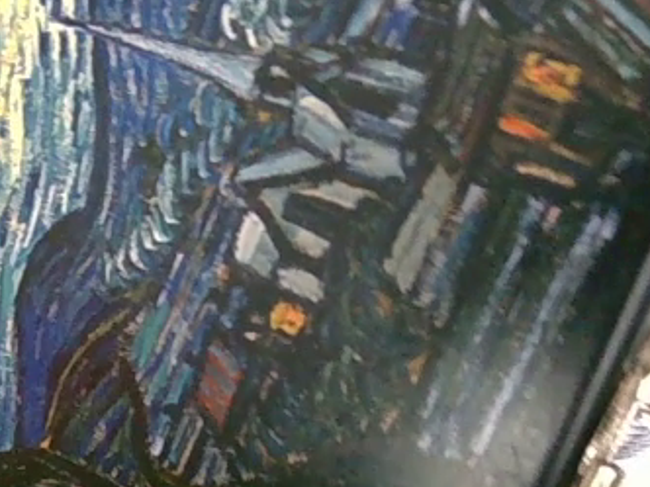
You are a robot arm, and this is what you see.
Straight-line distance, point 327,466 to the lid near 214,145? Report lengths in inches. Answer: ~1.3in
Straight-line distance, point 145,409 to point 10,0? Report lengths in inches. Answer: ~2.0in
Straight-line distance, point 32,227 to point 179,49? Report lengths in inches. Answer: ~1.1in
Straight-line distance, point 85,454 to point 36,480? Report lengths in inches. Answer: ~0.3in
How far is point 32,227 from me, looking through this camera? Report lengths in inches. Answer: Somewhere near 3.3in.
